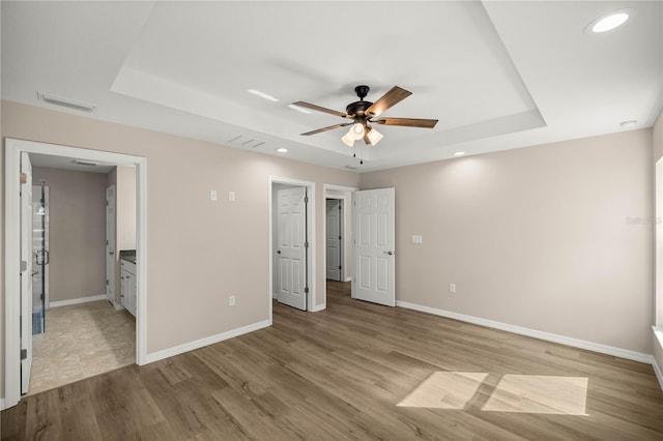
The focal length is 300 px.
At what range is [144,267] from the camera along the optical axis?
10.3 feet

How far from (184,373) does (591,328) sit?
14.6 feet

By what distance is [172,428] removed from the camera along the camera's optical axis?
7.11 ft

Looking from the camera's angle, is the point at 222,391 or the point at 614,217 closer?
the point at 222,391

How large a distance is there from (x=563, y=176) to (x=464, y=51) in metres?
2.46

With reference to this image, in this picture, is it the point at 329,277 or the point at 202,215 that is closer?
the point at 202,215

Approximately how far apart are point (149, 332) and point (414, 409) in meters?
2.72

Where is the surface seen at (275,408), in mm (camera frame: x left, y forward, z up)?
(448, 2385, -1493)

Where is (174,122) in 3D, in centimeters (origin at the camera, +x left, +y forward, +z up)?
(156, 299, 98)

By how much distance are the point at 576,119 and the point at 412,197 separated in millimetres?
2466

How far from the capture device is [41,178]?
17.2 feet

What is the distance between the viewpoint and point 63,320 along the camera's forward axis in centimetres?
450

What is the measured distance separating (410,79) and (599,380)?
10.7 ft

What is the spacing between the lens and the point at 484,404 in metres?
2.43

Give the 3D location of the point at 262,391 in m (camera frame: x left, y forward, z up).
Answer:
(0.60, 2.61, -1.49)

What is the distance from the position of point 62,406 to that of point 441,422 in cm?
298

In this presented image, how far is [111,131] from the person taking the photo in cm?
294

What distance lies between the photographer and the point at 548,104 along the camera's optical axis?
258 centimetres

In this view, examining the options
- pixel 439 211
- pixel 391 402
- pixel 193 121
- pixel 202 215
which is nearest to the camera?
pixel 391 402

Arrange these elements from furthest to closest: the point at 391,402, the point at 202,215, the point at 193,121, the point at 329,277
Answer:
the point at 329,277
the point at 202,215
the point at 193,121
the point at 391,402

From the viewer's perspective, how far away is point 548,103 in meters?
2.56

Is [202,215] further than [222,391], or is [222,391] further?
[202,215]

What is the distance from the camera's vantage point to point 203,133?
3330 millimetres
